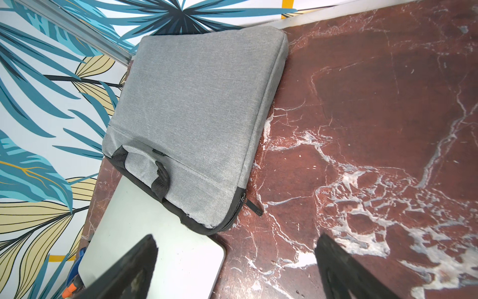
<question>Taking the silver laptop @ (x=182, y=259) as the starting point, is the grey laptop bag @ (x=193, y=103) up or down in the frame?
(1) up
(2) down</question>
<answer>(1)</answer>
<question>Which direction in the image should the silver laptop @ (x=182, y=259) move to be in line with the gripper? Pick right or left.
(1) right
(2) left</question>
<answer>(1)</answer>
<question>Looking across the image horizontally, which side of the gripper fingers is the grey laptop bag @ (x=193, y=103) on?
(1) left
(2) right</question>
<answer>(1)</answer>
